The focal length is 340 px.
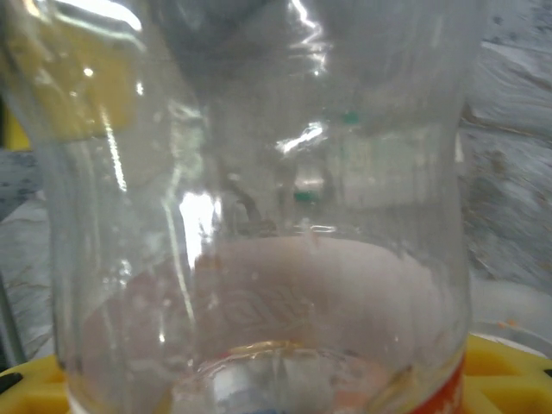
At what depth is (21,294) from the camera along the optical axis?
46.4cm

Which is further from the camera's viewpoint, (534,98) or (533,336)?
(534,98)

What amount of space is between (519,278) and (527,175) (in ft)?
0.370

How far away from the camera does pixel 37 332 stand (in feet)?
1.381

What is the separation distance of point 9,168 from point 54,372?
0.690m

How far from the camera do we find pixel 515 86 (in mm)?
400

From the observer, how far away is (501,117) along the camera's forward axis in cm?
38.3

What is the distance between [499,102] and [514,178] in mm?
111

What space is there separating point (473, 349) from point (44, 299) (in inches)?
20.67

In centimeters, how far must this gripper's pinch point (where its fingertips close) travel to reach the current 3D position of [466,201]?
31.9

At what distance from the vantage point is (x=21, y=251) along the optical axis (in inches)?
20.26

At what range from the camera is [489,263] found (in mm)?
306

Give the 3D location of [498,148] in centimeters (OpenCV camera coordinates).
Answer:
(24.2, -6.4, 36.4)

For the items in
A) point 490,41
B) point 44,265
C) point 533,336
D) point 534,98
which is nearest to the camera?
point 533,336

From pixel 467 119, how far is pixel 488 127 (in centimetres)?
2.4

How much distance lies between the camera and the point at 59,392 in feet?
0.190

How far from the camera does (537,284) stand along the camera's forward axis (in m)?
0.286

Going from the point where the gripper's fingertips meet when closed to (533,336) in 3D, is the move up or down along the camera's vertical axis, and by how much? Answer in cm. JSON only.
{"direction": "down", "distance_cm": 5.2}

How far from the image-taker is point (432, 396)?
0.180ft

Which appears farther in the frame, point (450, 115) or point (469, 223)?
point (450, 115)

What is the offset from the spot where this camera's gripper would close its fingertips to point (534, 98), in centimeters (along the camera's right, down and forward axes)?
(29.4, -16.0, 28.9)

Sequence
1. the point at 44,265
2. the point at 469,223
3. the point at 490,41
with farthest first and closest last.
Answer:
the point at 44,265
the point at 490,41
the point at 469,223

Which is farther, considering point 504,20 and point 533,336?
point 504,20

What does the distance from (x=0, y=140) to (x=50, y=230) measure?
461 mm

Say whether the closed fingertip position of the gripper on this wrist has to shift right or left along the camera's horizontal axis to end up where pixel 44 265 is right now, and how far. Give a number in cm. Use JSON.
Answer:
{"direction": "left", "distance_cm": 33.8}

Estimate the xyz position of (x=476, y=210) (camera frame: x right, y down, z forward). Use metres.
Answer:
(0.200, 0.003, 0.336)

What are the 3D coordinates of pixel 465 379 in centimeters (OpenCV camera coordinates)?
(3.4, 3.1, 6.1)
